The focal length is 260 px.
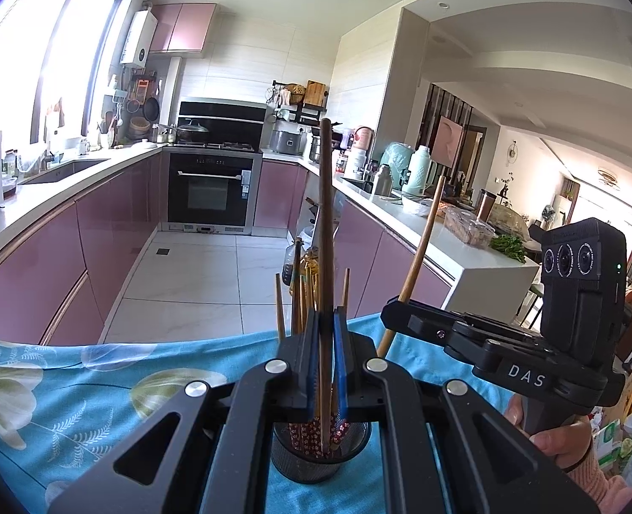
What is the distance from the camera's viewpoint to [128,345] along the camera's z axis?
0.29 metres

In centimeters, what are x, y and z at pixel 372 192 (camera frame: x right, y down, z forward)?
(29.7, -34.0, 132.3)

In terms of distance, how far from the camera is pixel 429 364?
0.40m

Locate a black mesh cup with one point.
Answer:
(316,466)

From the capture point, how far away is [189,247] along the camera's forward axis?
1988mm

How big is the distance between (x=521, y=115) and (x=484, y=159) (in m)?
1.18

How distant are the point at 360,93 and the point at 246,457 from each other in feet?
7.32

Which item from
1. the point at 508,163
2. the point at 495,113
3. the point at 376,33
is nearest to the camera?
the point at 376,33

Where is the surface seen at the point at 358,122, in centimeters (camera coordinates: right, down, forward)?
(32.9, -104.5, 181.9)

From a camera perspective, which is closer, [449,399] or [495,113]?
[449,399]

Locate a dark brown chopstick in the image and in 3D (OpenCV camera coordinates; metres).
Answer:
(326, 212), at (0.005, -0.019, 0.110)

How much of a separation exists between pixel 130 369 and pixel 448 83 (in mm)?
3944

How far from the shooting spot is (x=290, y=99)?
232.2 cm

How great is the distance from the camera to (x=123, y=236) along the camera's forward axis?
126.0 centimetres

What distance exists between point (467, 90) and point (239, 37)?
3.01 meters

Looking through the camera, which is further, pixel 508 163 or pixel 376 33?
pixel 508 163

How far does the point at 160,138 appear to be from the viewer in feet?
6.35

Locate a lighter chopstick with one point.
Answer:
(420, 254)

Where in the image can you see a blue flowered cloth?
(109, 382)

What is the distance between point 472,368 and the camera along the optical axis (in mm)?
391

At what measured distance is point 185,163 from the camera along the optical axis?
1.91 m
